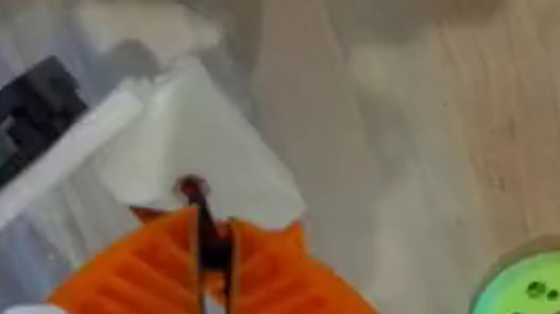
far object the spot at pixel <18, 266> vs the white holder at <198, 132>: the spot at pixel <18, 266>
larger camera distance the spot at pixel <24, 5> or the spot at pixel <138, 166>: the spot at pixel <24, 5>
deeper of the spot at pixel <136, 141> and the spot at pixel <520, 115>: the spot at pixel <520, 115>
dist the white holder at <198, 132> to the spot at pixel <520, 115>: 23 centimeters
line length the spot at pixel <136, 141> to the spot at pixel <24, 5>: 20 centimeters
